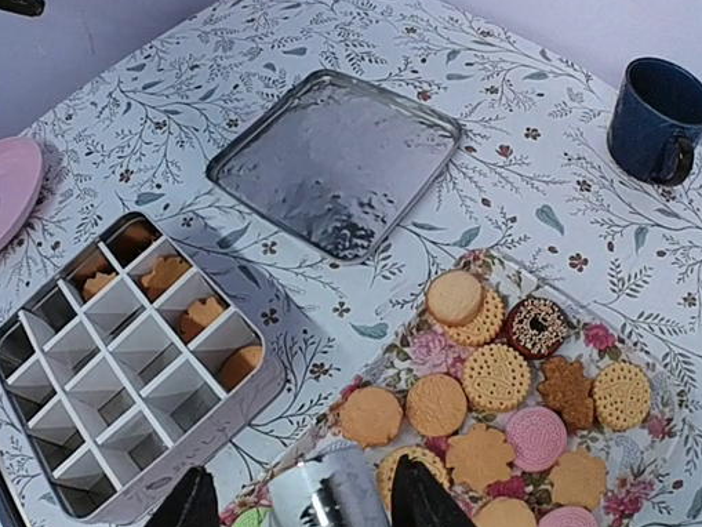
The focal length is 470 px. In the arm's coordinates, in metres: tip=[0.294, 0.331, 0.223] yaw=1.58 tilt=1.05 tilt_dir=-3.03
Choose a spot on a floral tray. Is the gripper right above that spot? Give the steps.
Floral tray: at (635, 454)
Going straight down, the gripper lands at: (367, 508)
Offset right in the image ≈ 0.188 m
Offset up in the image ≈ 0.003 m
Image right, in the arm's axes = (cos(yaw), sin(yaw)) = (cos(1.58), sin(1.58)) = (-0.009, 1.000)
Image up, in the arm's axes = (-sin(yaw), cos(yaw)) = (-1.000, -0.009)
Move = offset right × image right + offset up × image up = 0.188 × (-0.009, 1.000) + 0.003 × (-1.000, -0.009) = (-0.005, 0.188) m
New position = tip + move = (0.294, 0.331) + (-0.005, 0.188) = (0.289, 0.519) m
Length of the move = √((-0.005)² + 0.188²) = 0.188 m
Lined up (within 0.02 m)? 0.188 ≥ 0.02, so no
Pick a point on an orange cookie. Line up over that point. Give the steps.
Orange cookie: at (436, 399)
Going straight down, the gripper lands at: (367, 508)
Offset right in the image ≈ 0.051 m
Offset up in the image ≈ 0.067 m
Image right, in the arm's axes = (cos(yaw), sin(yaw)) = (cos(1.58), sin(1.58)) = (-0.009, 1.000)
Image up, in the arm's axes = (-sin(yaw), cos(yaw)) = (-1.000, -0.009)
Move = offset right × image right + offset up × image up = 0.051 × (-0.009, 1.000) + 0.067 × (-1.000, -0.009) = (-0.067, 0.050) m
New position = tip + move = (0.294, 0.331) + (-0.067, 0.050) = (0.227, 0.381) m
Length of the move = √((-0.067)² + 0.050²) = 0.084 m
Lined up already (within 0.02 m)? 0.084 ≥ 0.02, so no
